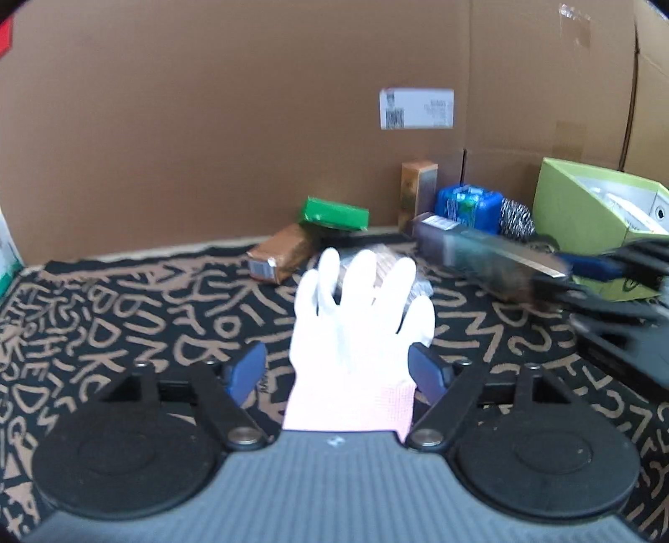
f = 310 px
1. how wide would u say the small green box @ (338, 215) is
Somewhere near 24 mm.
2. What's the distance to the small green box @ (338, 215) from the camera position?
Looks like 280 mm.
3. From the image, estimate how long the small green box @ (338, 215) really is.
It comes to about 62 mm.
